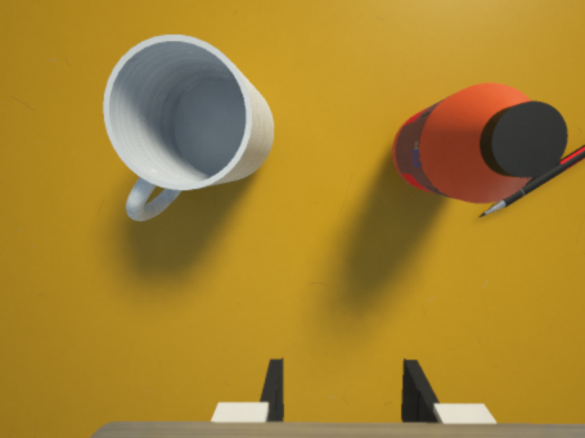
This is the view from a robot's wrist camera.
Input: Estimate the true distance between the mug at (183,120) and the spot at pixel (59,301).
1: 18.5cm
2: 9.3cm
Output: 1
Input: In this picture, how far from the camera is the bottle at (480,144)?
1: 17.2cm
2: 8.5cm
3: 2.1cm
4: 4.2cm
Output: 1
Input: Depth to the pen at (557,171), please.
1: 29.2cm
2: 13.7cm
Output: 1
Input: Give me the direct distance from the bottle at (480,144) to the pen at (557,171).
1: 16.6cm
2: 32.3cm
3: 62.7cm
Output: 1
Input: How far is it from the spot at pixel (175,233) over to the spot at pixel (523,9)?
1: 30.7cm
2: 56.1cm
Output: 1
Input: What's the camera depth reading for the mug at (183,120)?
1: 31.2cm
2: 66.1cm
Output: 1
Input: Judging from the image, how far is the spot at pixel (154,382) from the spot at pixel (116,400)?
1: 4.0cm
2: 1.8cm
Output: 1
Input: What is the true 3D distance from the spot at pixel (280,244) to the spot at pixel (504,337)?
1: 4.2cm
2: 20.0cm
3: 9.2cm
4: 2.0cm
Output: 2
